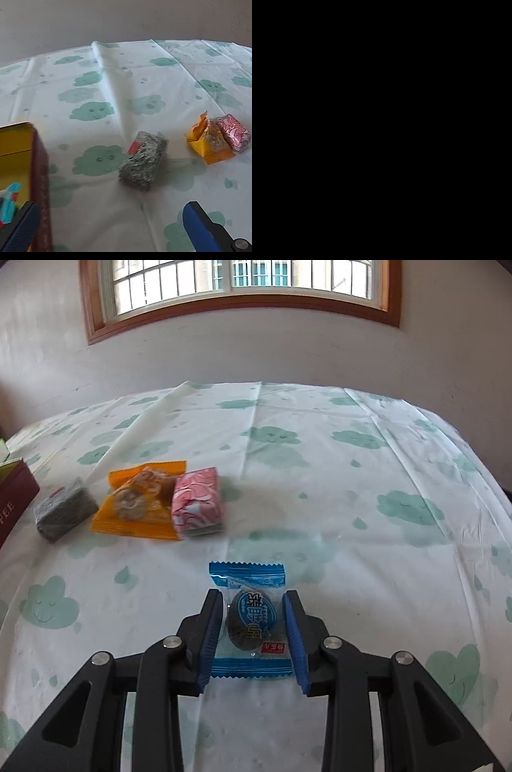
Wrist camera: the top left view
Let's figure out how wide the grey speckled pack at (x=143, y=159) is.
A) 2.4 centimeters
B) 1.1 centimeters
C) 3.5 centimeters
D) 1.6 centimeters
C
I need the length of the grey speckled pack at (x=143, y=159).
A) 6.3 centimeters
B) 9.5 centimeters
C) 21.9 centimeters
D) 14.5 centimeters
A
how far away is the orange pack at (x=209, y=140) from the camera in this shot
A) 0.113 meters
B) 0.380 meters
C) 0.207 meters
C
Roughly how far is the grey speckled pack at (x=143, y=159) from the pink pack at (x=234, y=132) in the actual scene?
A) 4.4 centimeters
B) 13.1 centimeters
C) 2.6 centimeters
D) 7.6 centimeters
B
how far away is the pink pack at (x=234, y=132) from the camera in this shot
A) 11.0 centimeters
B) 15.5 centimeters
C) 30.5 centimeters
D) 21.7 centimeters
D
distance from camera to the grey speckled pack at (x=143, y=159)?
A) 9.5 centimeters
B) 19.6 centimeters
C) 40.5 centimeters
B
